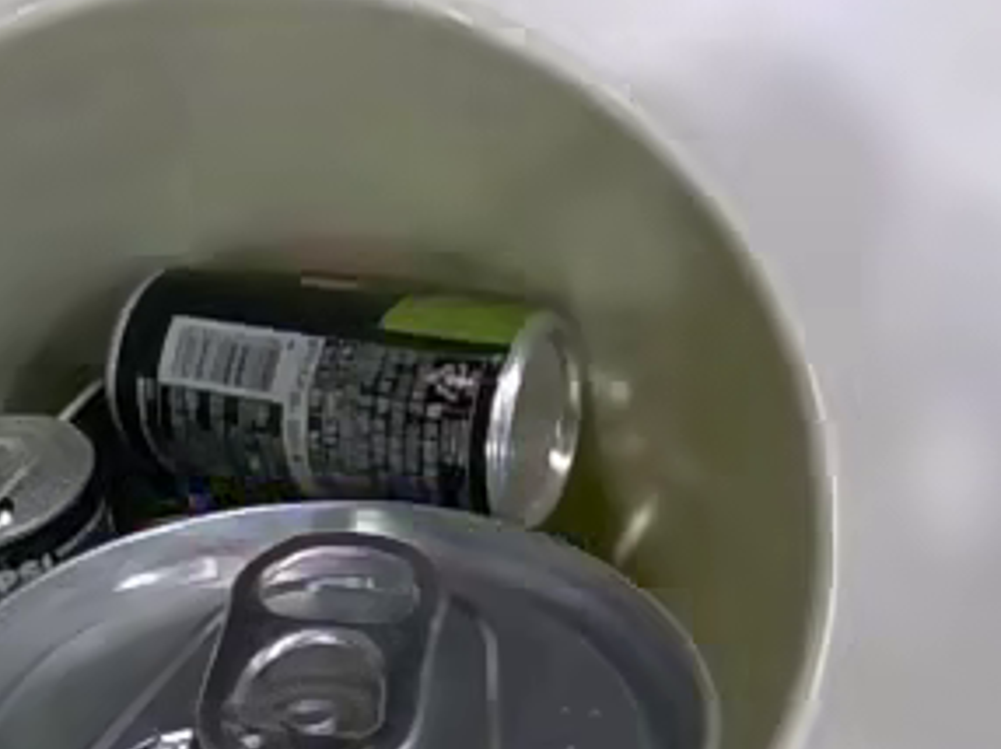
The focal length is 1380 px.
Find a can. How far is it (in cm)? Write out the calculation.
Location: (236, 386)
Edge pixels: (111, 376), (579, 414)
Span in the image = sqrt((579 - 111)^2 + (414 - 376)^2) = 470 px
Real span ≈ 10.6 cm
Distance from the camera = focal length * real span / span in the image = 1380 * 10.6 / 470 = 31.1 cm
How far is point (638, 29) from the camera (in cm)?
54.7
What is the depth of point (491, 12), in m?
0.54
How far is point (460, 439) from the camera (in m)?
0.28
